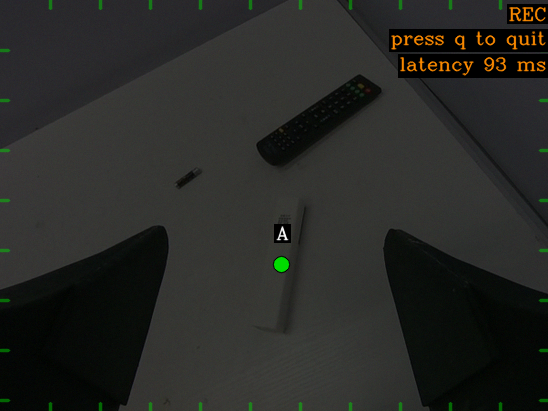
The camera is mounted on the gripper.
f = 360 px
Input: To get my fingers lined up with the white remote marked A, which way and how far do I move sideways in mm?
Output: 3 right
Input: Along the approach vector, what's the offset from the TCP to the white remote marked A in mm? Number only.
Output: 110
